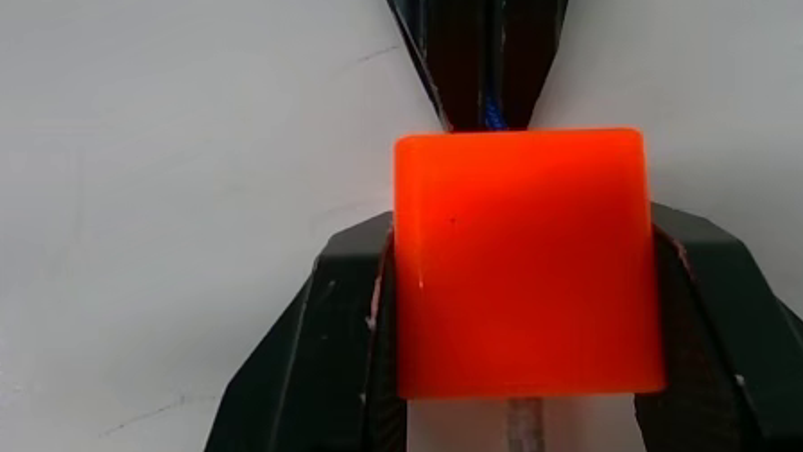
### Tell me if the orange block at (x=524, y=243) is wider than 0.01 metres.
yep

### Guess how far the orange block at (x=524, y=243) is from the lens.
7.9 centimetres

